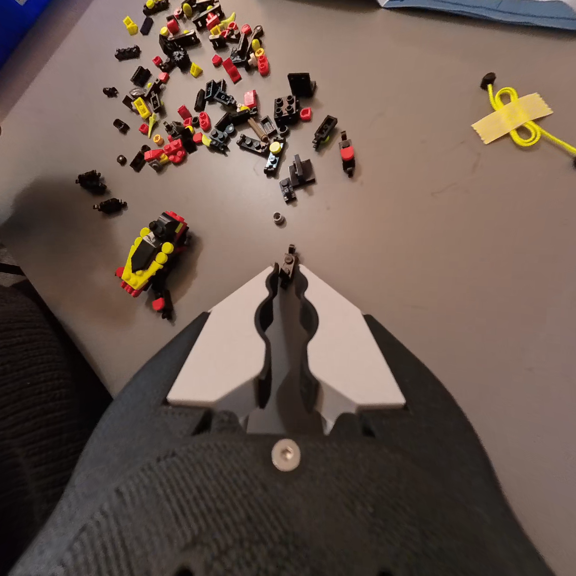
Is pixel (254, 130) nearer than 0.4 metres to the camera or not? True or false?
true
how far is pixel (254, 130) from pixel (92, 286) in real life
I'd say 0.184 metres.
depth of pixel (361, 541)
It's about 0.039 metres away.
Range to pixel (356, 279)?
Around 0.146 metres.
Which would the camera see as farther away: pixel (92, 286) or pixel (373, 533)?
It's pixel (92, 286).
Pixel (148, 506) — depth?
Estimated at 0.043 metres.
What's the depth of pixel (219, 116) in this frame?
I'd say 0.199 metres.
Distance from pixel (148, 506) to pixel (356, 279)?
About 0.130 metres.
